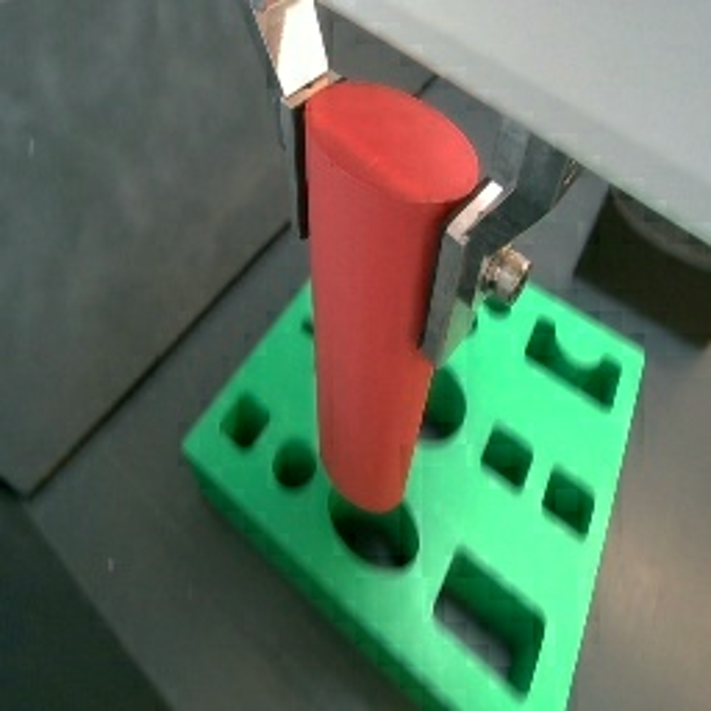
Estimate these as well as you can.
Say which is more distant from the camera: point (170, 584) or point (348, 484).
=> point (170, 584)
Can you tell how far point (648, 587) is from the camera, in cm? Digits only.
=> 28.2
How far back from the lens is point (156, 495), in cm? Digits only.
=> 30.2
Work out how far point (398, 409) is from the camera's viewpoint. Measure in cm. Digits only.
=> 16.8
